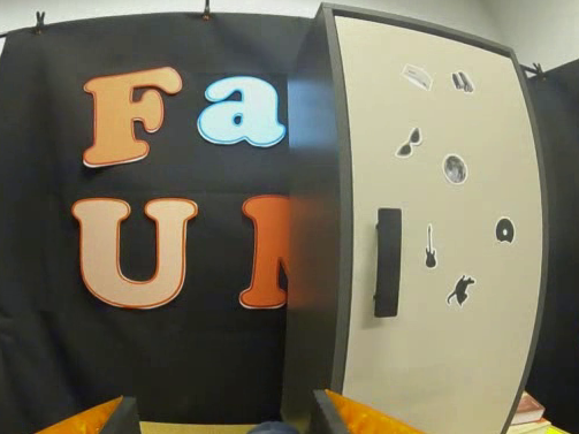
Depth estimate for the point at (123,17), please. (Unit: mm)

~897 mm

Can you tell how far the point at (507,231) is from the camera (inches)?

~20.1 in

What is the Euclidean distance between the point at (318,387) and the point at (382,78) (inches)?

~20.2 in

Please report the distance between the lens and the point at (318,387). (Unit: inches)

~19.4 in

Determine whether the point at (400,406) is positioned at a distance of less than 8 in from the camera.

no

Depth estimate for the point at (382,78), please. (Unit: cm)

~48.4 cm

